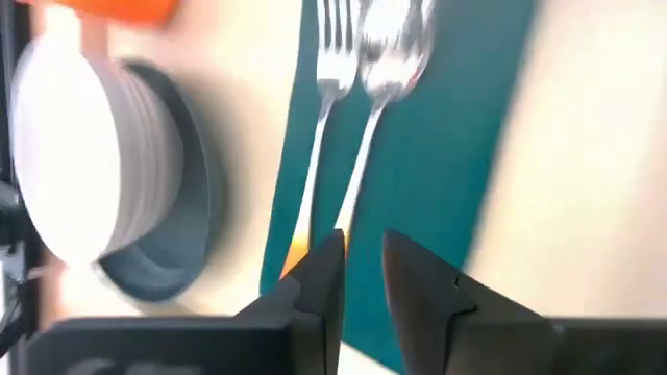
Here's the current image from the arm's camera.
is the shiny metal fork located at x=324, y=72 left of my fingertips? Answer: Yes
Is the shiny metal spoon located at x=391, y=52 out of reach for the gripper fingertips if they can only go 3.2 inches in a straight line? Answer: Yes
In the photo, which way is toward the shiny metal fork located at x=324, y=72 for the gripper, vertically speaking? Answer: Up
